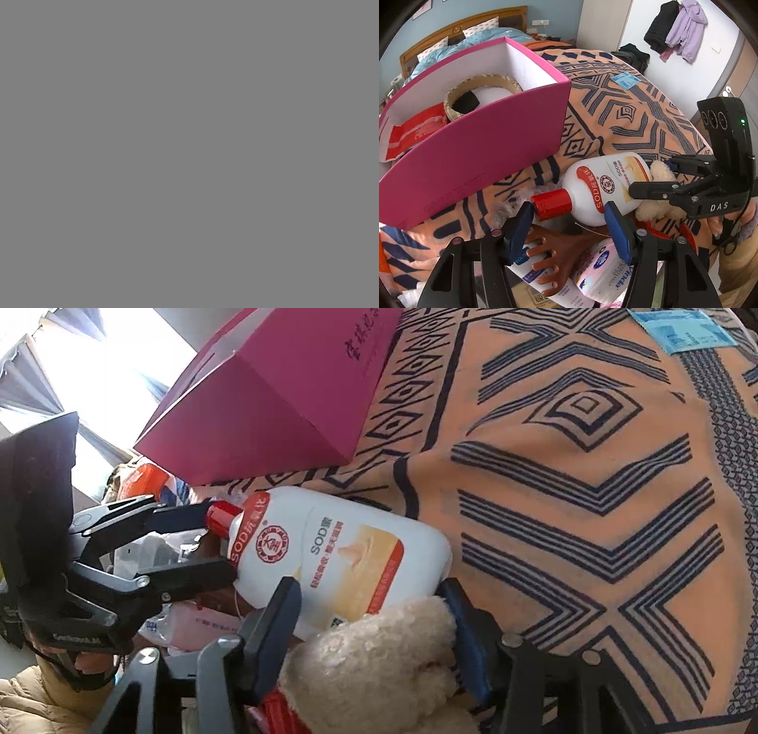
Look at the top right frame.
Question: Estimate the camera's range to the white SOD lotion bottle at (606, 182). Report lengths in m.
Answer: 0.136 metres

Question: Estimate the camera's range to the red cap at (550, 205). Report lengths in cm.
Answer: 11.5 centimetres

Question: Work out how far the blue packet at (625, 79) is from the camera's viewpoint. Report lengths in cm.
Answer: 34.3 centimetres

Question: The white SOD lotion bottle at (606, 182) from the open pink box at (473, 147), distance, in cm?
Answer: 12.2 centimetres

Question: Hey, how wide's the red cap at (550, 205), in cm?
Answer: 2.2 centimetres

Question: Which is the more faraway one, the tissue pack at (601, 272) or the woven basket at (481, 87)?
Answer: The woven basket

